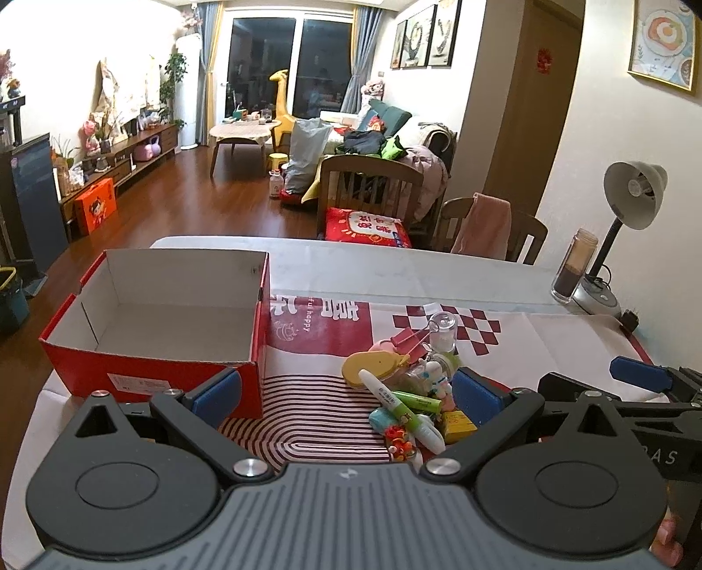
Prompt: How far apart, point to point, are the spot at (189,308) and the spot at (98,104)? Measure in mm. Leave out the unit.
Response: 3239

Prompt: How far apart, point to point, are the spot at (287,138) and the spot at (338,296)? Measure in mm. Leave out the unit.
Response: 4427

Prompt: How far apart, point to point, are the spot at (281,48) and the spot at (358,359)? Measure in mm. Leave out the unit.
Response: 4948

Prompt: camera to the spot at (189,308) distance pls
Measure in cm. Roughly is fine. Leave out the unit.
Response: 49

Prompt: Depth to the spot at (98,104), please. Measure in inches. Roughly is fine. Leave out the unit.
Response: 81

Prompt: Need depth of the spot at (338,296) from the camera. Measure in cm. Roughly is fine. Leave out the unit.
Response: 58

